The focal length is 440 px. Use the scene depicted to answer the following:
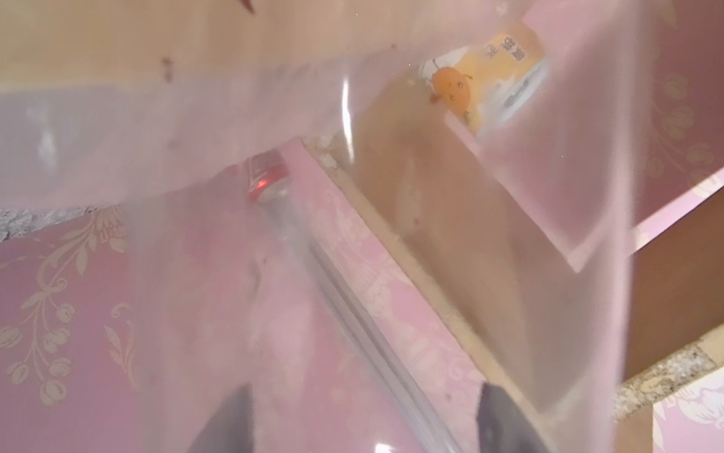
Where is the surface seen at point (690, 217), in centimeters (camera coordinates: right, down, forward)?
(26.0, -0.9, 34.9)

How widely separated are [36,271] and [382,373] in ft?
1.638

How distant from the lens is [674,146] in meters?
0.384

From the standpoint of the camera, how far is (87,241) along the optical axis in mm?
583

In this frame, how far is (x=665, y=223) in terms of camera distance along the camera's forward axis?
0.412m

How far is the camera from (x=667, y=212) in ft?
1.336

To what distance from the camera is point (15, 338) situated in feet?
1.624

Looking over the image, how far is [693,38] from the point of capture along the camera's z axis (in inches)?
13.70

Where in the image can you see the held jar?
(412,257)

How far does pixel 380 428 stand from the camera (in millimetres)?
230

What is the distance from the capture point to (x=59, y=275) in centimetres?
54.7

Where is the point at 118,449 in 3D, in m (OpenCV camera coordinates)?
(-0.257, 0.215, 0.494)

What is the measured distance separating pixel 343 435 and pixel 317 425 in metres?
0.030
